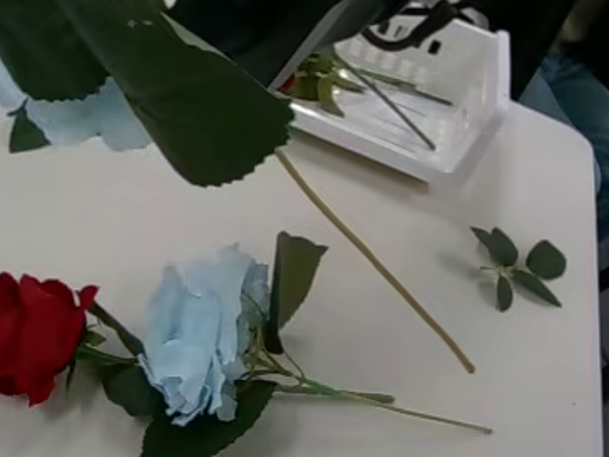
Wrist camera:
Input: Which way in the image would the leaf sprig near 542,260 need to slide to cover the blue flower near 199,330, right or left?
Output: Left.
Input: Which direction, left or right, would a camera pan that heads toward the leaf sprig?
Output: Right.
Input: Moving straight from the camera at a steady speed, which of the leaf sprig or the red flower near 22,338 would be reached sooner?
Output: The red flower.
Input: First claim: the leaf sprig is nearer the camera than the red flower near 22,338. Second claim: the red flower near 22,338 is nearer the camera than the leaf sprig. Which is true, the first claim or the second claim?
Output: The second claim.
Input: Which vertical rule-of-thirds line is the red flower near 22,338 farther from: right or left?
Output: Right.
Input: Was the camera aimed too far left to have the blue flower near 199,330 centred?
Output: No.
